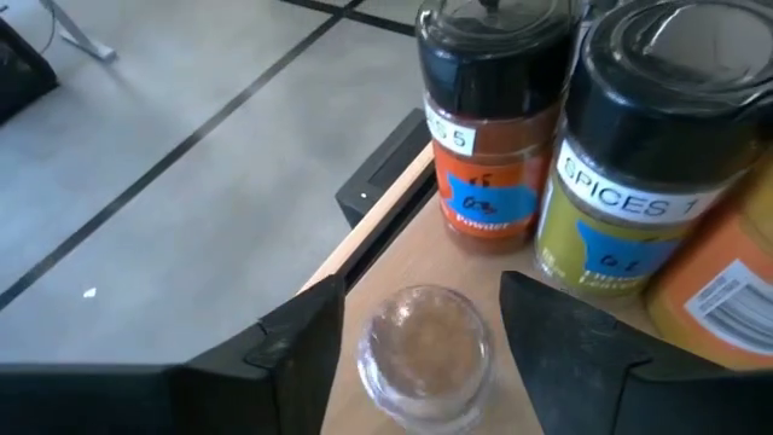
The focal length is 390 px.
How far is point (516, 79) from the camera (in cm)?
9.7
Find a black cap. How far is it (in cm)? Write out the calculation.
Location: (495, 44)
Endpoints: (420, 59), (569, 59)
Span in pixels = 569 - 420 = 149 px
True span ≈ 3.9 cm
Distance = focal length · true span / span in pixels = 390 · 3.9 / 149 = 10.2 cm
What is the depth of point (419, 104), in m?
1.48
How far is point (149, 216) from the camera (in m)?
1.46
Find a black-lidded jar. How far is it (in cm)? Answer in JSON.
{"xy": [667, 127], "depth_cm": 7.8}
